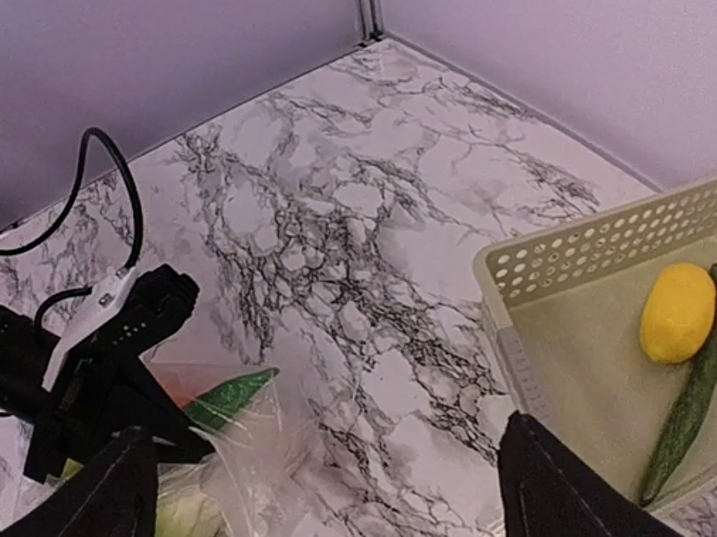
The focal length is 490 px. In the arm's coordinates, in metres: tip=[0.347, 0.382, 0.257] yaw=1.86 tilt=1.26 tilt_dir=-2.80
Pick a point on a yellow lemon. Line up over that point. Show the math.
Yellow lemon: pixel (678, 311)
Where the gripper would land: below the image
Offset right in the image ≈ 0.228 m
Offset up in the image ≈ 0.119 m
Image right, in the arm's axes = (cos(yaw), sin(yaw)) = (cos(1.86), sin(1.86)) = (-0.285, 0.958)
Image up, in the arm's axes = (-sin(yaw), cos(yaw)) = (-0.958, -0.285)
Move = offset right × image right + offset up × image up = 0.228 × (-0.285, 0.958) + 0.119 × (-0.958, -0.285) = (-0.179, 0.185) m
Target = tip + move = (0.347, 0.382) + (-0.179, 0.185) = (0.168, 0.567) m
Length of the move = √((-0.179)² + 0.185²) = 0.257 m
Lined up to begin with (within 0.02 m)? 0.257 ≥ 0.02, so no
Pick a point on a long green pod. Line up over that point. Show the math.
Long green pod: pixel (693, 393)
Where the gripper would land: below the image
Offset right in the image ≈ 0.234 m
Offset up in the image ≈ 0.064 m
Image right, in the arm's axes = (cos(yaw), sin(yaw)) = (cos(1.86), sin(1.86)) = (-0.285, 0.958)
Image up, in the arm's axes = (-sin(yaw), cos(yaw)) = (-0.958, -0.285)
Move = offset right × image right + offset up × image up = 0.234 × (-0.285, 0.958) + 0.064 × (-0.958, -0.285) = (-0.128, 0.206) m
Target = tip + move = (0.347, 0.382) + (-0.128, 0.206) = (0.219, 0.588) m
Length of the move = √((-0.128)² + 0.206²) = 0.243 m
Lined up to begin with (within 0.02 m)? 0.243 ≥ 0.02, so no
